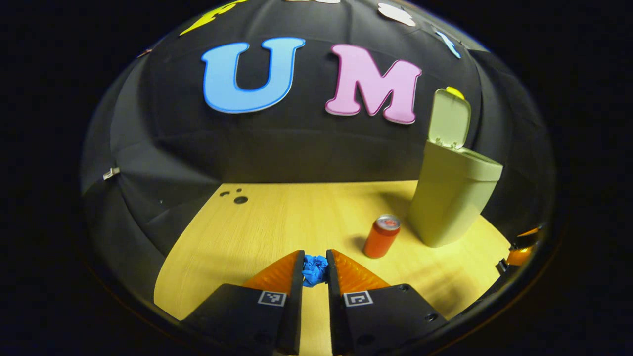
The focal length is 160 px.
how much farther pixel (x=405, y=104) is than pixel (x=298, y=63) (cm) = 9.4
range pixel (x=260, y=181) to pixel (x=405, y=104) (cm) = 63.4
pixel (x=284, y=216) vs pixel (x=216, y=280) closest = pixel (x=216, y=280)
